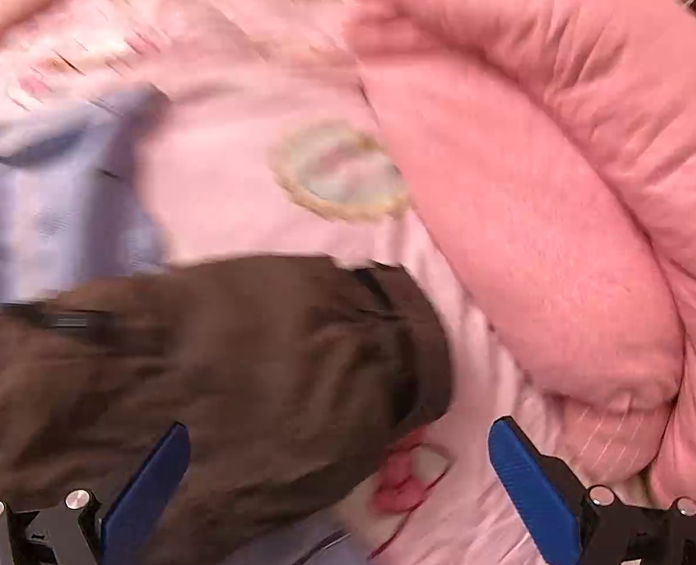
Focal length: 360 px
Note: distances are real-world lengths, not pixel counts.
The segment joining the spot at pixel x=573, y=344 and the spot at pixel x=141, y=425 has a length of 26.3 cm.
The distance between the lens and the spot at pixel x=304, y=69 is 33.7 cm.
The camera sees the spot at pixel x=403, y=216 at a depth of 27.9 cm.
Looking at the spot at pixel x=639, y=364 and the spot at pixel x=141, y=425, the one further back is the spot at pixel x=639, y=364.
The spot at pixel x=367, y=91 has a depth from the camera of 32.3 cm.
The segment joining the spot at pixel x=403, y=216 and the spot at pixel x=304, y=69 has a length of 21.0 cm.
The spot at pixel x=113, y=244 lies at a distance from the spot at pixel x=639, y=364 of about 38.2 cm.
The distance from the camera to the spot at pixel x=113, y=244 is 21.4 cm.
